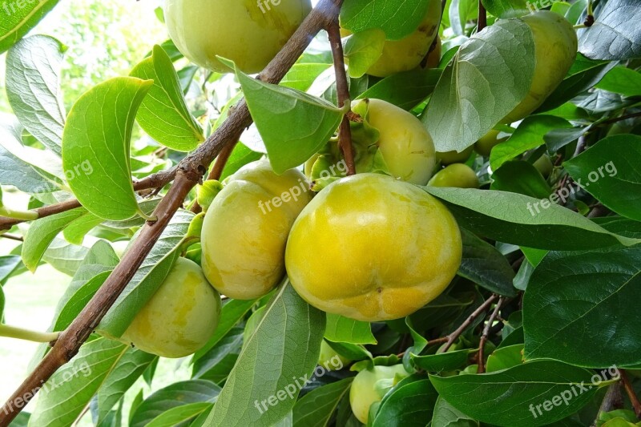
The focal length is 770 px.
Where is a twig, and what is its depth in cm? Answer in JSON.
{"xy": [341, 95], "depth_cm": 36.2}
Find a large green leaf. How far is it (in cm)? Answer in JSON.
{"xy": [102, 146], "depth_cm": 34.7}
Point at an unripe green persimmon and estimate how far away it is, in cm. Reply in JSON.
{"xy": [373, 249], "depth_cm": 31.5}
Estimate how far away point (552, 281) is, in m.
0.382
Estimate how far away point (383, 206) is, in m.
0.316
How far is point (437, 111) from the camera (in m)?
0.419
